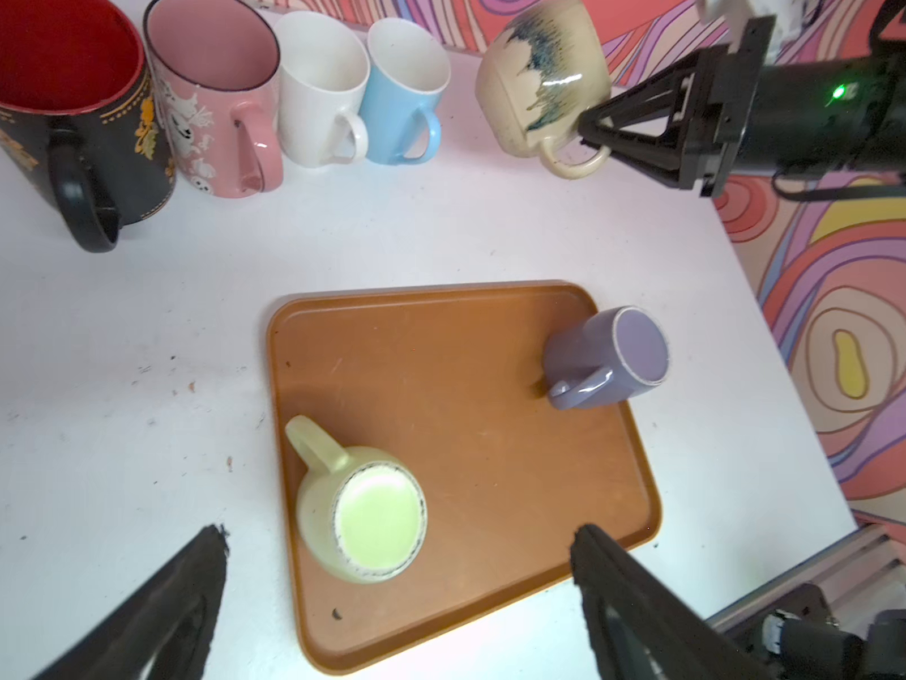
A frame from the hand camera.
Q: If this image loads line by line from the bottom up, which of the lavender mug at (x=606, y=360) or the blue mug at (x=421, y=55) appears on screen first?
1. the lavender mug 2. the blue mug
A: 1. the lavender mug
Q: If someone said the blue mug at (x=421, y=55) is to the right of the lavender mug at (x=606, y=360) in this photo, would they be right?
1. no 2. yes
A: 1. no
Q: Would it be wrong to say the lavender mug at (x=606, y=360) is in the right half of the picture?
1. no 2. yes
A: 1. no
